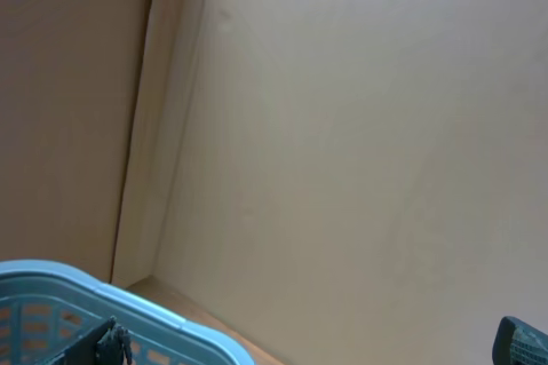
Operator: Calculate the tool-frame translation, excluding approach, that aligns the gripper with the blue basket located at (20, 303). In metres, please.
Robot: left: 0.296 m and down: 0.182 m
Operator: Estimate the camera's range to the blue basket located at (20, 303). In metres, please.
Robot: roughly 0.376 m
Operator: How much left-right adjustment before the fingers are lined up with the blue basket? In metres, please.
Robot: left: 0.296 m
